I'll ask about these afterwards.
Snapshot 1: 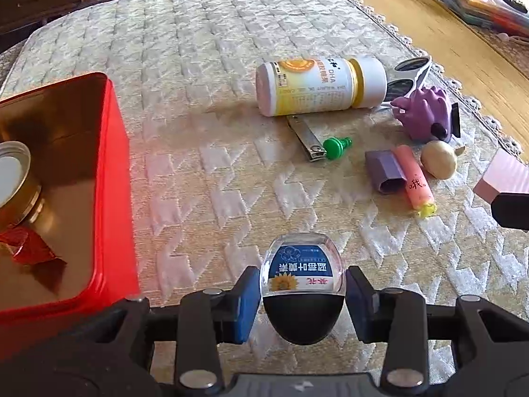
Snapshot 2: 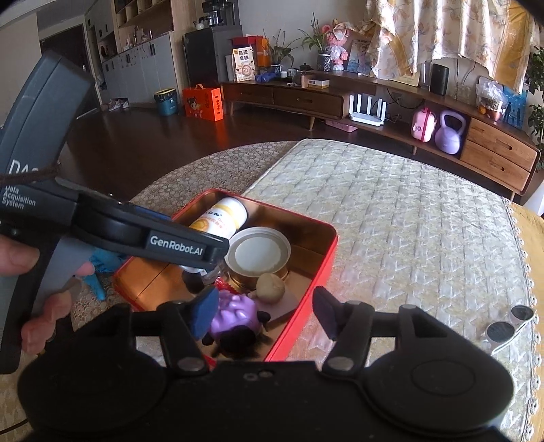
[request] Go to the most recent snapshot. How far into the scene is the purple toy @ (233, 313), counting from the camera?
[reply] 20.7 cm.
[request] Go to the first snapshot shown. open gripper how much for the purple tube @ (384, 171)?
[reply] 2.4 cm.
